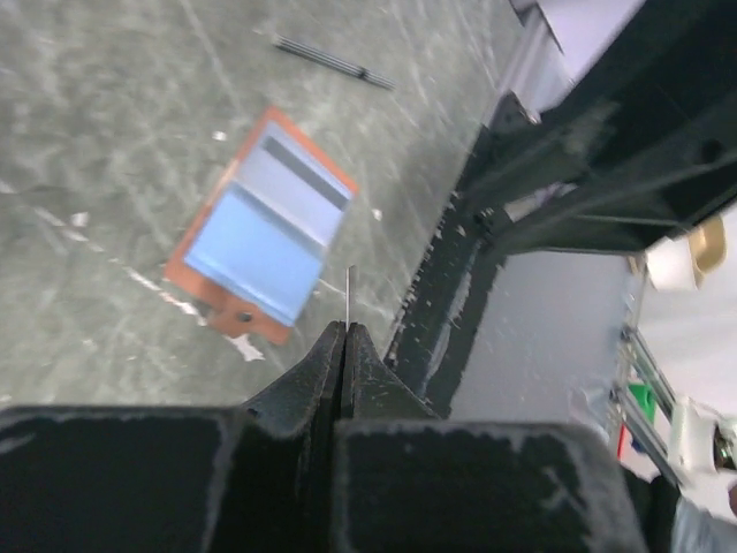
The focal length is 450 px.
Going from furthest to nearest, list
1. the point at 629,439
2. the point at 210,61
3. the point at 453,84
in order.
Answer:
the point at 629,439, the point at 453,84, the point at 210,61

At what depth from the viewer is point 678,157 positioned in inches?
5.89

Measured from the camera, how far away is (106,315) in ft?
0.892

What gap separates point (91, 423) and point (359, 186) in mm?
393

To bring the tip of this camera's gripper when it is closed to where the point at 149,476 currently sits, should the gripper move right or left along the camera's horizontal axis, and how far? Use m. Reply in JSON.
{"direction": "left", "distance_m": 0.017}

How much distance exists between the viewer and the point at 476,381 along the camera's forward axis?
507 millimetres

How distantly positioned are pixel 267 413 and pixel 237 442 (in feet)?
0.135

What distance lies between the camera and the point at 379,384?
93 mm

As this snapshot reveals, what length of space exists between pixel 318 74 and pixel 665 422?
984mm

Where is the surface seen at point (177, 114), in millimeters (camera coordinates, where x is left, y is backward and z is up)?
(130, -308, 113)

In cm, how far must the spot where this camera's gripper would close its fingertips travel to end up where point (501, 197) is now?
8.9

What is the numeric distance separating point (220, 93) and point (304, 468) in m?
0.335

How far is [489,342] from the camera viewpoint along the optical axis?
0.529 m

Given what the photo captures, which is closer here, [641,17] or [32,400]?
[641,17]

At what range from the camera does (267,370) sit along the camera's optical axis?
1.120 ft

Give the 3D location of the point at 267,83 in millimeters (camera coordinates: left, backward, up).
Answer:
(79, -357, 156)

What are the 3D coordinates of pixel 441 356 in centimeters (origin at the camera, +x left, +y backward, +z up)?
(-7.7, -47.0, -8.0)

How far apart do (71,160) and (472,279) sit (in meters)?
0.391

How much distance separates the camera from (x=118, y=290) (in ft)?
0.909

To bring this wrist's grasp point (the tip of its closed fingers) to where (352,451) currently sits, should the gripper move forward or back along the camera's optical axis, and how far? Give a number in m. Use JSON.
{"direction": "back", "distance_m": 0.116}

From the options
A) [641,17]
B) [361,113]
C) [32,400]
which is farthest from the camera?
[361,113]

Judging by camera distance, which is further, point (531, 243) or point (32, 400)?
point (32, 400)

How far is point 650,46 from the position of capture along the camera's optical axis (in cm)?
15.4

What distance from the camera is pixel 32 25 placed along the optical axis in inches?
10.11

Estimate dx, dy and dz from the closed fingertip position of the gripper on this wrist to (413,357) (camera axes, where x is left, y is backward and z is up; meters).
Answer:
(-0.045, -0.295, -0.058)

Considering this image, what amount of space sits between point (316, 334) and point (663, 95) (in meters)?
0.282

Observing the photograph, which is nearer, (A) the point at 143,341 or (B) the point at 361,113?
(A) the point at 143,341
